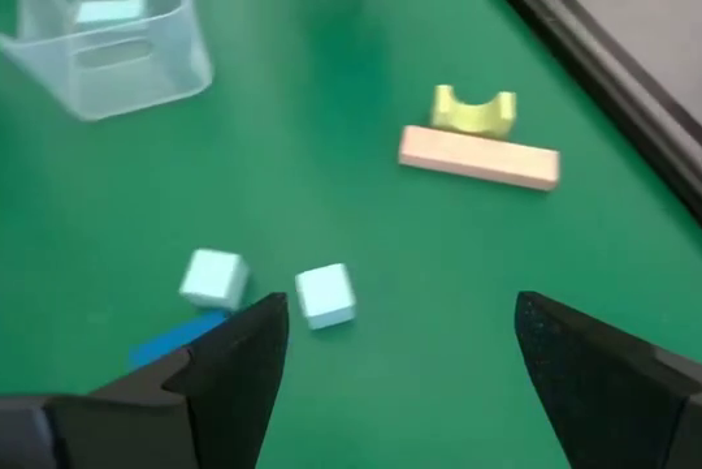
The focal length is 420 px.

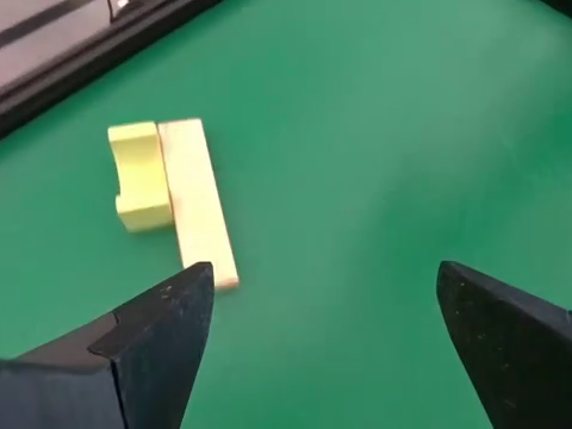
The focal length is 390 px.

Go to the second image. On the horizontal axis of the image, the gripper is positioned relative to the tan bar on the right.
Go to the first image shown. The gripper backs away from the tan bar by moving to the left.
